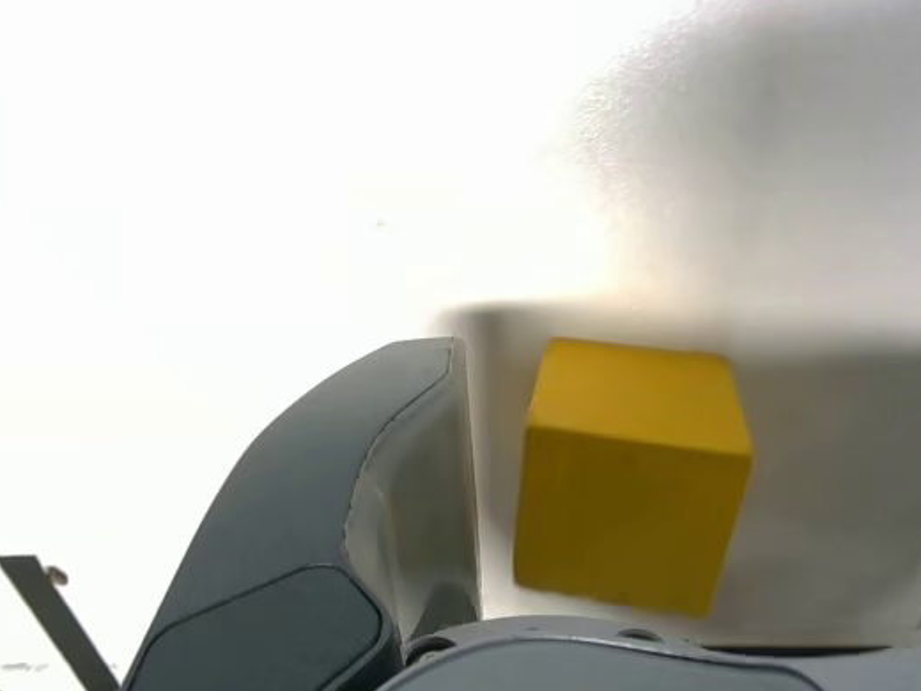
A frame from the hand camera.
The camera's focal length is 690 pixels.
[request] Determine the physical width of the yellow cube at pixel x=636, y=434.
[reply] 38 millimetres
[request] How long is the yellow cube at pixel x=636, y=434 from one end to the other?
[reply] 55 millimetres
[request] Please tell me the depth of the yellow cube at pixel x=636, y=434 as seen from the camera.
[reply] 121 millimetres
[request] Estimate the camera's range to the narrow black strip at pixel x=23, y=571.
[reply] 251 millimetres
